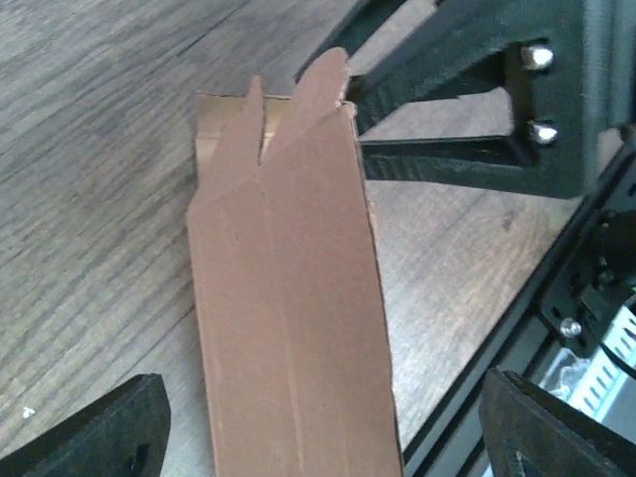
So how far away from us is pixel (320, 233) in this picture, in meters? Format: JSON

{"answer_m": 0.118}

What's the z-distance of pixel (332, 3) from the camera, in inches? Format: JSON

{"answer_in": 12.4}

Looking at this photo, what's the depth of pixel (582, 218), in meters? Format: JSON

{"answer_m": 0.370}

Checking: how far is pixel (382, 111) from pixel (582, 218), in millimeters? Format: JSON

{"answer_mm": 338}

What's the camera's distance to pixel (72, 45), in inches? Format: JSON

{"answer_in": 10.1}

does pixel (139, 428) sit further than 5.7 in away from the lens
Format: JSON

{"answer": false}

